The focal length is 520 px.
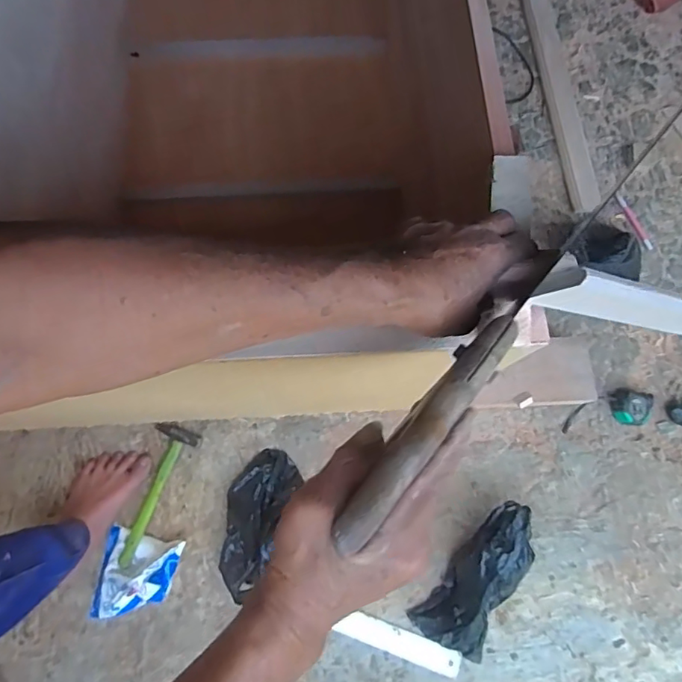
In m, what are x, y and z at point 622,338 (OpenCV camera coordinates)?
(0.574, -0.008, 1.078)

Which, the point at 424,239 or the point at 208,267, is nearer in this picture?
the point at 208,267

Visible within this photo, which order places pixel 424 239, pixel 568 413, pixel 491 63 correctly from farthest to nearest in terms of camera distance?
pixel 568 413, pixel 491 63, pixel 424 239

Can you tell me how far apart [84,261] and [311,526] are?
178 mm

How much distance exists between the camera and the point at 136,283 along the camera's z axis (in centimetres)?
23.2

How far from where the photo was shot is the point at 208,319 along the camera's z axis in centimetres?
25.9

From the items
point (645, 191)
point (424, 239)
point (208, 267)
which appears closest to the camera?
point (208, 267)

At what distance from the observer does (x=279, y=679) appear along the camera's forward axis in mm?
294

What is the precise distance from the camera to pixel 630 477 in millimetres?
1002

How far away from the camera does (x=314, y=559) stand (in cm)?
29.1

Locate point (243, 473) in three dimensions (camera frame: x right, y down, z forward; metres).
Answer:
(-0.179, 0.238, 0.963)

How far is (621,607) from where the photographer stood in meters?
0.944

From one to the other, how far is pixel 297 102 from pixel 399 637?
3.351 ft

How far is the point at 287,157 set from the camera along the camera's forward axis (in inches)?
41.65

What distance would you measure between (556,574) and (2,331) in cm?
99.1

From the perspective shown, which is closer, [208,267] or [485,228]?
[208,267]

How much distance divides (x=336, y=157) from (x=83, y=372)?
2.952ft

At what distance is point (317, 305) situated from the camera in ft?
0.956

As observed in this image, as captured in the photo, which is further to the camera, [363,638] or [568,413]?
[568,413]

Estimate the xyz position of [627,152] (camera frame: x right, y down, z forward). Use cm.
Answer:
(65.6, -43.5, 117.4)

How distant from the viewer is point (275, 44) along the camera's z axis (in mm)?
1125

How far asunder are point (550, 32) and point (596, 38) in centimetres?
11.6

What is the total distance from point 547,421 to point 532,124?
2.225ft
